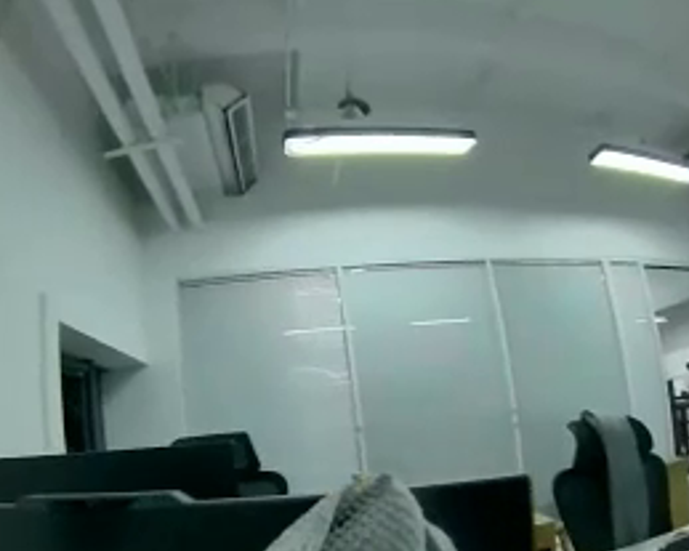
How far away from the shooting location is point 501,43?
2.672m

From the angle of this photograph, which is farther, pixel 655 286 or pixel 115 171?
pixel 655 286

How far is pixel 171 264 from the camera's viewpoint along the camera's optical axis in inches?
115.44

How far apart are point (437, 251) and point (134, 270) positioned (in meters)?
2.278

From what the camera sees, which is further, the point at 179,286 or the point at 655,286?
the point at 655,286

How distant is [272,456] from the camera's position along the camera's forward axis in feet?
8.254

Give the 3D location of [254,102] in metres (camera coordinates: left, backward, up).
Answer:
(0.659, -3.119, 1.349)

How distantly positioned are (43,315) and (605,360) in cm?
387.2

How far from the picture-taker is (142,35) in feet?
7.541

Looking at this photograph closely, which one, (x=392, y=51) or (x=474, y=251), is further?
(x=474, y=251)

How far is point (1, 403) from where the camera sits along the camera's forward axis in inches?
40.55

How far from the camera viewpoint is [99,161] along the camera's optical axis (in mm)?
2339

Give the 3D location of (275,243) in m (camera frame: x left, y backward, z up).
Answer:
(0.516, -3.102, 0.251)

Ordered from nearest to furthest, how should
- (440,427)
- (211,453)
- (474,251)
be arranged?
1. (211,453)
2. (440,427)
3. (474,251)

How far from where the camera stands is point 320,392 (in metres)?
2.724

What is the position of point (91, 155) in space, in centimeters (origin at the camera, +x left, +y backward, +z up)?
(146.1, -221.3, 79.2)

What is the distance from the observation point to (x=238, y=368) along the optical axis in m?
2.718

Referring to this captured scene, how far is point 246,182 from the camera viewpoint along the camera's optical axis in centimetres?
314.6

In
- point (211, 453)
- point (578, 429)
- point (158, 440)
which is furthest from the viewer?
point (158, 440)

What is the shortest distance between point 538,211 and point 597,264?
70.4 cm

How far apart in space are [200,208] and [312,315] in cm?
123.3

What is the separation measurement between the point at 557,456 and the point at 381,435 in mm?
1430

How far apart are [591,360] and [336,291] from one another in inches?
85.75
